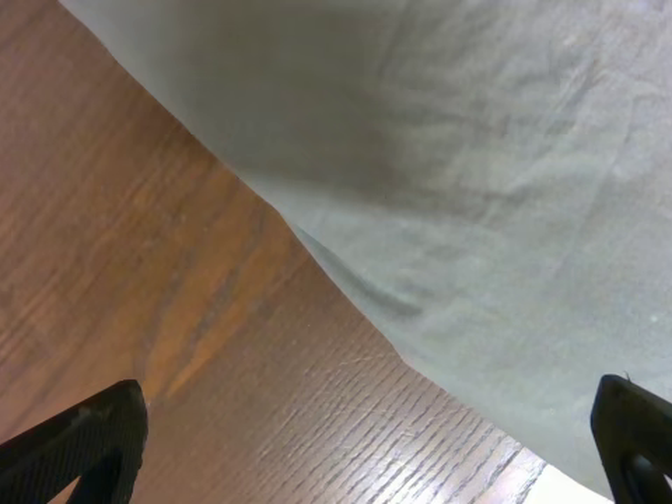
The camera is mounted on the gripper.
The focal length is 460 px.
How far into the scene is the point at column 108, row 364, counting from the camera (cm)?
Roughly 25.2 centimetres.

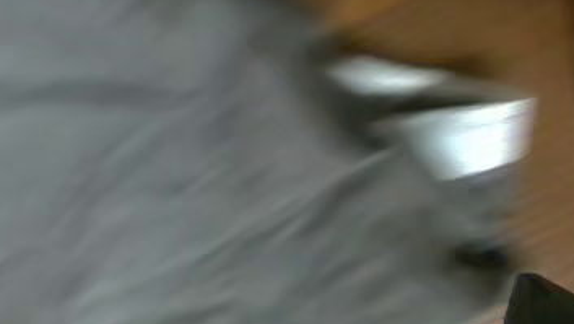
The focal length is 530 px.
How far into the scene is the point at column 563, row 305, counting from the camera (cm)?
Roughly 8.6 centimetres.

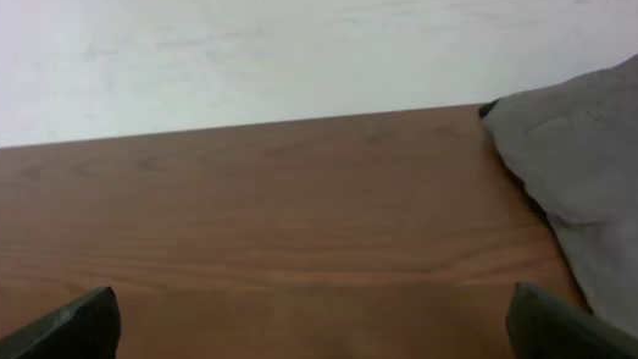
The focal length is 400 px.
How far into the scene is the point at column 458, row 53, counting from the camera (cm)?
Roughly 53.7 centimetres.

